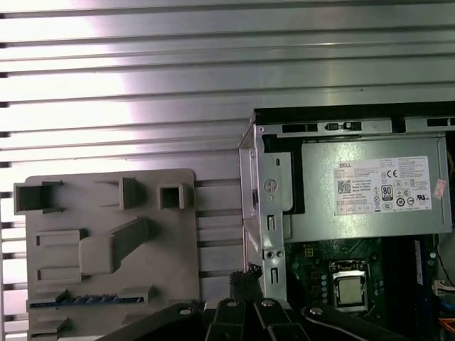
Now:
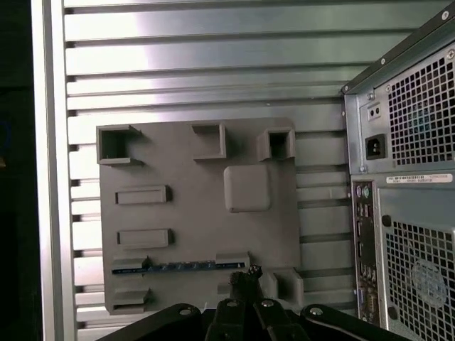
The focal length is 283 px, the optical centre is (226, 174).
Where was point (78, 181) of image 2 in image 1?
[11, 223]
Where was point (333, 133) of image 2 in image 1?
[233, 180]
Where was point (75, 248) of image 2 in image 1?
[4, 282]
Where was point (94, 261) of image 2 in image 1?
[21, 294]
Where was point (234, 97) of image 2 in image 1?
[144, 150]
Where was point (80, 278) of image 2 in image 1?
[9, 308]
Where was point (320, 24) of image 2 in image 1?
[221, 84]
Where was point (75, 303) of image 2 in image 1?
[3, 330]
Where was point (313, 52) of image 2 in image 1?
[214, 109]
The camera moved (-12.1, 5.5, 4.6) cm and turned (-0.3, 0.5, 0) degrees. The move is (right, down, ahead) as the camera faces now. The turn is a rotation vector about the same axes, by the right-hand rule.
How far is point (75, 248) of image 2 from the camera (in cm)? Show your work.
In image 1: (4, 282)
Lens distortion: small
Corrected for the turn = (4, 282) rotated by (0.3, -0.5, 0) degrees = (0, 281)
Parallax in x = 0 - 75 = -75 px
Pixels from centre = 0 - 226 = -226 px
Depth = (focal length * move right - pixels from centre * move ahead) / parallax = (283 * (-12.1) - (-226) * 4.6) / (-75) = (-3424.3 - (-1039.6)) / (-75) = -2384.7 / (-75) = 31.8 cm
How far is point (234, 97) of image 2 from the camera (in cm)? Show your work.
In image 1: (144, 150)
Lens distortion: small
Corrected for the turn = (144, 150) rotated by (0.3, -0.5, 0) degrees = (141, 148)
Parallax in x = 141 - 234 = -93 px
Pixels from centre = 141 - 226 = -85 px
Depth = (focal length * move right - pixels from centre * move ahead) / parallax = (283 * (-12.1) - (-85) * 4.6) / (-93) = (-3424.3 - (-391)) / (-93) = -3033.3 / (-93) = 32.6 cm
